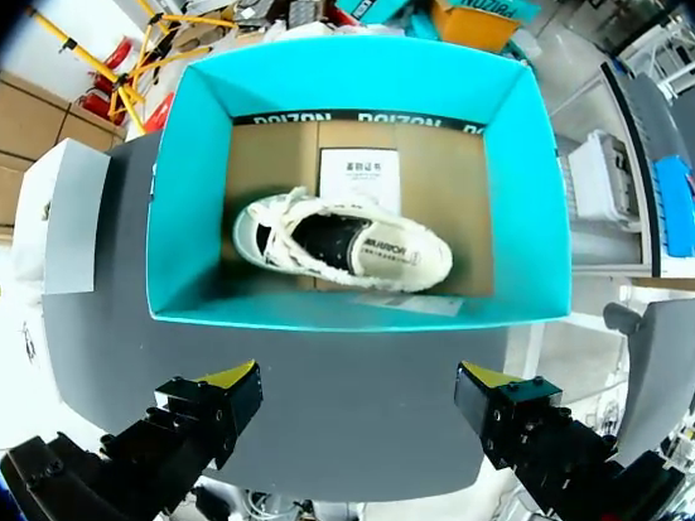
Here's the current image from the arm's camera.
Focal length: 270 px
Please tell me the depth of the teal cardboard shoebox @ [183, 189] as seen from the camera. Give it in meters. The camera is 0.252 m from the teal cardboard shoebox @ [183, 189].
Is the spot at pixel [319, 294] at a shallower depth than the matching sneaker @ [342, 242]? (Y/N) N
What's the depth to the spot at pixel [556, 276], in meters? 0.203 m.
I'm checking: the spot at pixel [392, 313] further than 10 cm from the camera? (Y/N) Y
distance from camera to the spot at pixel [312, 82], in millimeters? Maybe 273 mm.
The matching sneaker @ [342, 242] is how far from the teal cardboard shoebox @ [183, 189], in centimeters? ~19.1 cm
